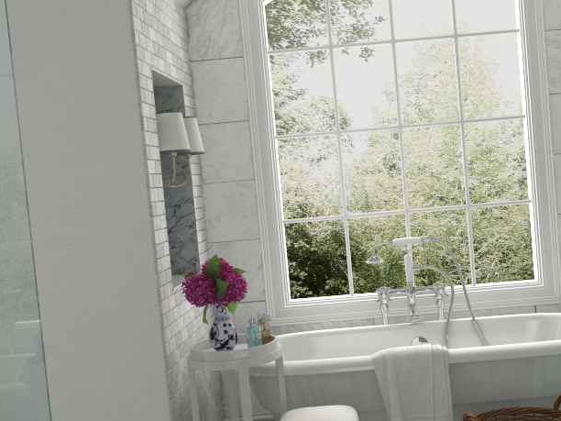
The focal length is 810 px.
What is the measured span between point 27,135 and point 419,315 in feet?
7.44

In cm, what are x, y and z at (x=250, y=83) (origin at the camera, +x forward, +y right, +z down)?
(501, -18, -78)

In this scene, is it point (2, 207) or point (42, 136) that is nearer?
point (2, 207)

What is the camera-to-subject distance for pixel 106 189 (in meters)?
3.89

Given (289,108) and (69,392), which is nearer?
(69,392)

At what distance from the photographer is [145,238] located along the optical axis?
12.7ft

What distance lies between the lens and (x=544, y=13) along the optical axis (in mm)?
4808

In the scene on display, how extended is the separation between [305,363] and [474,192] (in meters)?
6.44

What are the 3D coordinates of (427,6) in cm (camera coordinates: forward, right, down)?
(987, 180, -249)

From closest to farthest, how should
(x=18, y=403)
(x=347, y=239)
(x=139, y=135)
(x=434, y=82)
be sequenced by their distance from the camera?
(x=18, y=403) → (x=139, y=135) → (x=347, y=239) → (x=434, y=82)

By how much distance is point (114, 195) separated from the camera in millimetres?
3884

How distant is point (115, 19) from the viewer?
3849 mm

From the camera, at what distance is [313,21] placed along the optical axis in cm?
1002

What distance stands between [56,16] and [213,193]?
155 cm

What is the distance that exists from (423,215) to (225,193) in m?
5.35

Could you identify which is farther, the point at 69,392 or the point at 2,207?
the point at 69,392

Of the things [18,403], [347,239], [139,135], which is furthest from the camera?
[347,239]

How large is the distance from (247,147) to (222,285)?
147 centimetres

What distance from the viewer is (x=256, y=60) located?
5.00m

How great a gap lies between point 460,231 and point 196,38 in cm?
577

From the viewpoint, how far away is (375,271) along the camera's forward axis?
33.0 ft

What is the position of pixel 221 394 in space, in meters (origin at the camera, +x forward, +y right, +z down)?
(5.09, -0.37, 1.15)

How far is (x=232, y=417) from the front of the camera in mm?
4078
